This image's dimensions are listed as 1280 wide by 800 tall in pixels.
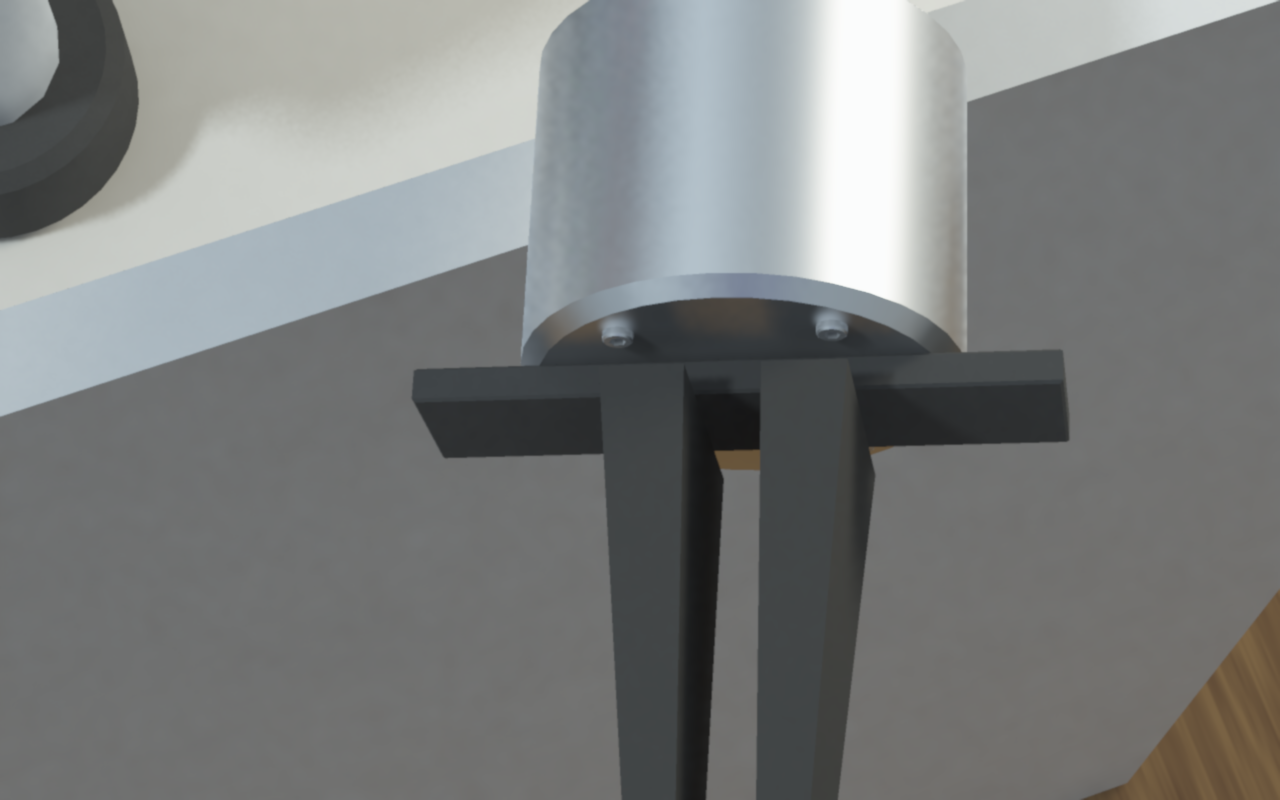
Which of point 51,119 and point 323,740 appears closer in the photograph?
point 51,119

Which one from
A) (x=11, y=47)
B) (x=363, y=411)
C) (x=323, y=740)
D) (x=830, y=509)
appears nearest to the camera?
(x=830, y=509)

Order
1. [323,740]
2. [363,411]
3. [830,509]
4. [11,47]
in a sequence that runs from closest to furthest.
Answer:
[830,509] < [363,411] < [11,47] < [323,740]

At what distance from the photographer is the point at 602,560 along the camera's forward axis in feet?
2.736

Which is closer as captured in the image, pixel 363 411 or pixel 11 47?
pixel 363 411

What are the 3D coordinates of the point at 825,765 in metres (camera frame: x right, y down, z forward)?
(0.029, 0.056, 0.496)

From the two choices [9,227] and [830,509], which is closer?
[830,509]

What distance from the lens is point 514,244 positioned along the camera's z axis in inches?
23.85

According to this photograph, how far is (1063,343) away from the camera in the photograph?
2.611 ft

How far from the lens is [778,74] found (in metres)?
0.510

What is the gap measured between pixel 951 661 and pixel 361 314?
0.545m

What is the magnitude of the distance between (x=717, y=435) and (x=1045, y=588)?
0.546 metres

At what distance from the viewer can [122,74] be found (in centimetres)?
79.0

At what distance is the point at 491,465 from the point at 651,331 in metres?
0.220

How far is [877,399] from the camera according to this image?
0.515 m

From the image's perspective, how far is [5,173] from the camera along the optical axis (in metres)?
0.777

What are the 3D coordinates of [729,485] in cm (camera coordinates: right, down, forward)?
(2.2, 2.1, 81.0)

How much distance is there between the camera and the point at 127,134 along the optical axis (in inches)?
31.82

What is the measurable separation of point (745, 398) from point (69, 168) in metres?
0.315

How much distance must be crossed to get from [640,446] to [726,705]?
1.842 feet

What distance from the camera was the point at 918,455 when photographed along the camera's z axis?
84.7 cm

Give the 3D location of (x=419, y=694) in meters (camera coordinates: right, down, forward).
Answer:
(-0.061, 0.082, 0.898)

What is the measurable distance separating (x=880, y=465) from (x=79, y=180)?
218mm
